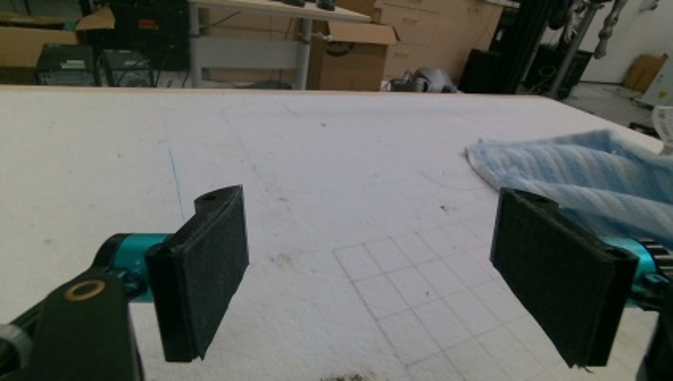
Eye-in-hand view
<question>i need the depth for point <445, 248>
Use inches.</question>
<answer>The depth is 8.3 inches.</answer>
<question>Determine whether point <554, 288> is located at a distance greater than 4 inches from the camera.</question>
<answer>no</answer>
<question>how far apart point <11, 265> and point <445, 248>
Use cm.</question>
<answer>Estimated: 22.0 centimetres.</answer>
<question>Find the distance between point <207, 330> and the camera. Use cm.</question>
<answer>Point <207, 330> sits about 7.3 centimetres away.</answer>
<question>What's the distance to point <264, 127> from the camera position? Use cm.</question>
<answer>About 32.4 centimetres.</answer>
